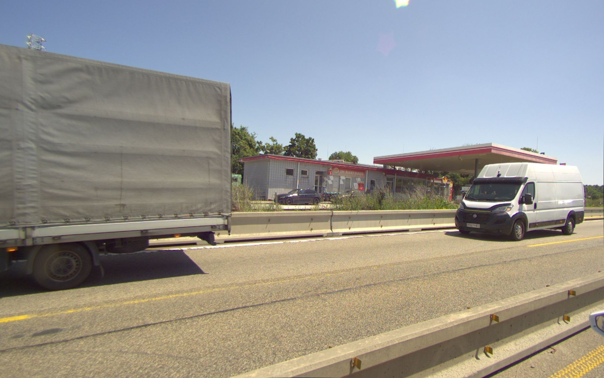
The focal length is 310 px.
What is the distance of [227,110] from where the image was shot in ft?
17.9

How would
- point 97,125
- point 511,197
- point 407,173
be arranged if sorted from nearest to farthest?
point 97,125
point 511,197
point 407,173

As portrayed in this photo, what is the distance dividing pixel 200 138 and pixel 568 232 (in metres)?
14.0

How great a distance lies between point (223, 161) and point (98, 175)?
1.86 m

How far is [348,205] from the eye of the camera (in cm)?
1163

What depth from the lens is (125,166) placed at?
4.70m

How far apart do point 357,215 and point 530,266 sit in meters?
5.44

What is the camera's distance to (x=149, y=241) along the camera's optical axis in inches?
217

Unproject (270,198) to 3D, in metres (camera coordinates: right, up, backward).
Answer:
(-1.15, -0.24, -10.66)

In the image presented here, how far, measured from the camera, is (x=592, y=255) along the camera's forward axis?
7.75 metres

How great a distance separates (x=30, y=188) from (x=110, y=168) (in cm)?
95

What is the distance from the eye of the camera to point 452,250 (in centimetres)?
797

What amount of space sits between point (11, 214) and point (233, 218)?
2963 millimetres

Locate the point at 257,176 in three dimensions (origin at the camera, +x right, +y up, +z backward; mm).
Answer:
(-888, 266, -5832)

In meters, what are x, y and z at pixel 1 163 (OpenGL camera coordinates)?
(-3.87, 0.35, -3.96)

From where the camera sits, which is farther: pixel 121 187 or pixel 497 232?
pixel 497 232

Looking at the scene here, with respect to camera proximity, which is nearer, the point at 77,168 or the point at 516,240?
the point at 77,168

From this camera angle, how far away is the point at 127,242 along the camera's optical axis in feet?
16.2

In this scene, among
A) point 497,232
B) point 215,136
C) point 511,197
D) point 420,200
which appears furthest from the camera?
point 420,200

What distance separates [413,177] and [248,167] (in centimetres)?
4142

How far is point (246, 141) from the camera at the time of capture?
18.6 ft

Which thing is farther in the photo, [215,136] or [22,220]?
[215,136]

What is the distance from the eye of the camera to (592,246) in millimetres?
8934
